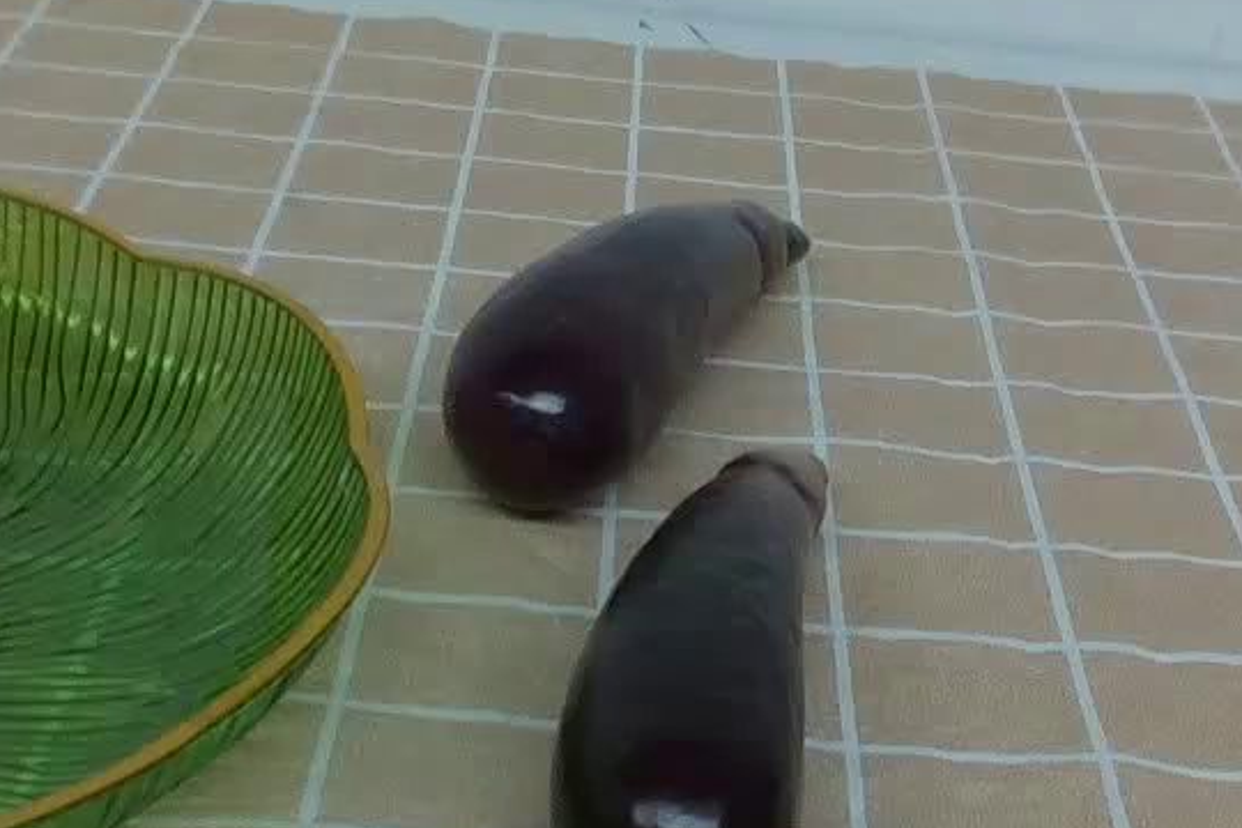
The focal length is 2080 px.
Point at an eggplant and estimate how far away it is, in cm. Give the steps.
Location: (592, 334)
Edges: (527, 267), (682, 393)
Span in the image = √((682 − 527)² + (393 − 267)²) = 200 px
Real span ≈ 4.3 cm
Depth = focal length × real span ÷ span in the image = 2080 × 4.3 ÷ 200 = 44.7 cm
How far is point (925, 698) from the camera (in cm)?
40.7
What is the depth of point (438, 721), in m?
0.38
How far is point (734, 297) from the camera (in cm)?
49.7
